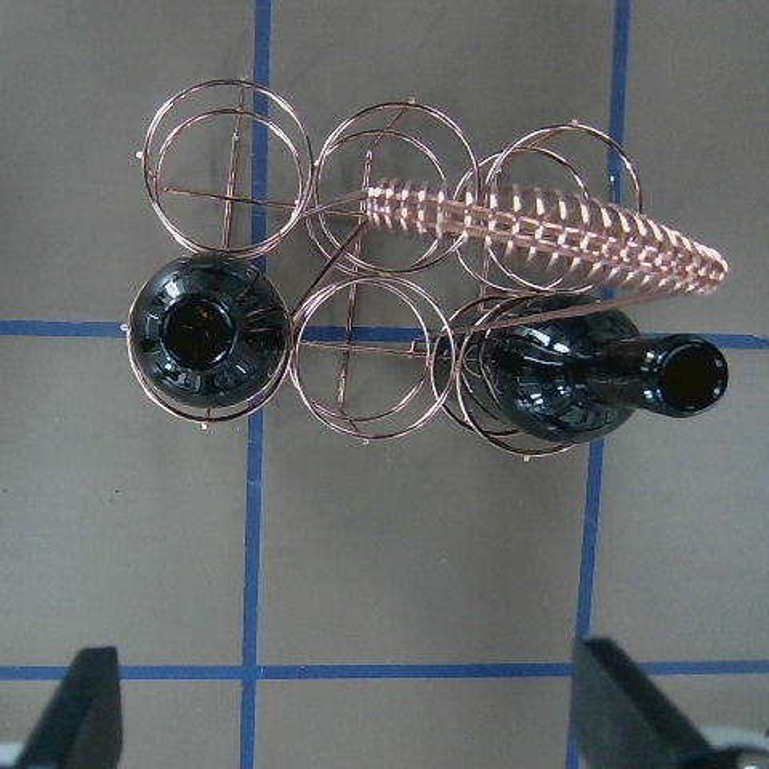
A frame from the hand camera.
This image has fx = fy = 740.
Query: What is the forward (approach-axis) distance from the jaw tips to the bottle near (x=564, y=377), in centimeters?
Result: 17.2
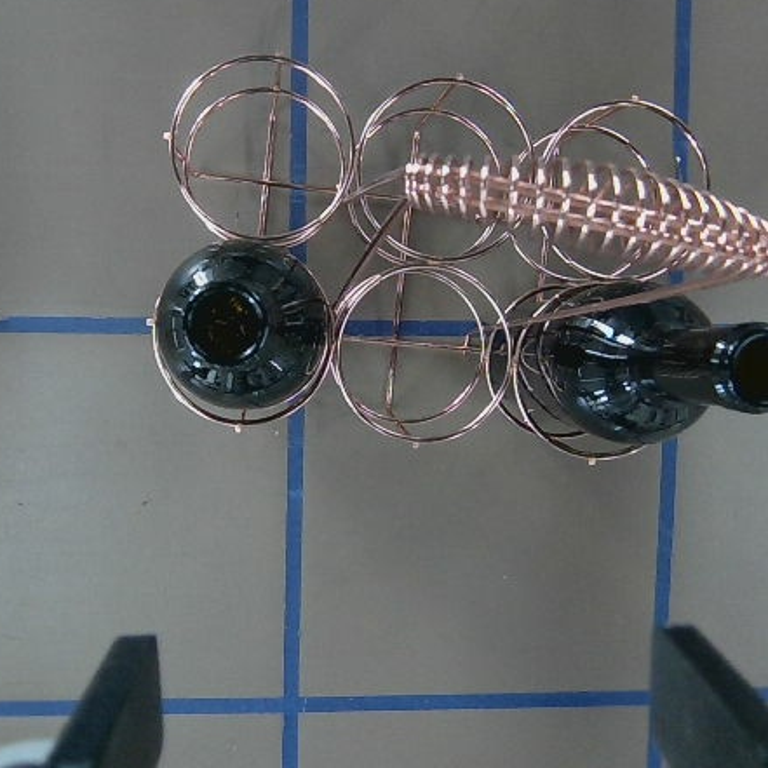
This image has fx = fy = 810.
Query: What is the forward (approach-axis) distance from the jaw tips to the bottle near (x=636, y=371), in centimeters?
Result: 16.5
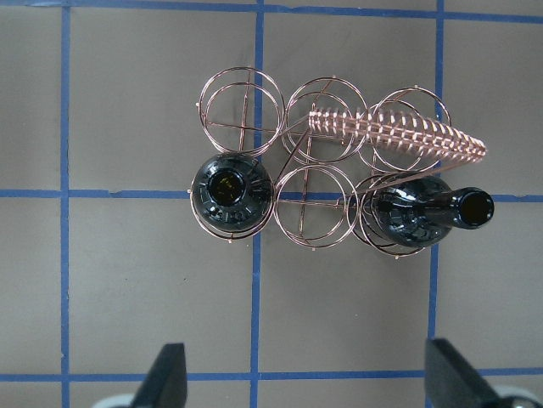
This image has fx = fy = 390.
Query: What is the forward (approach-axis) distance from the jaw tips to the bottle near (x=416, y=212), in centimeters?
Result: 17.9
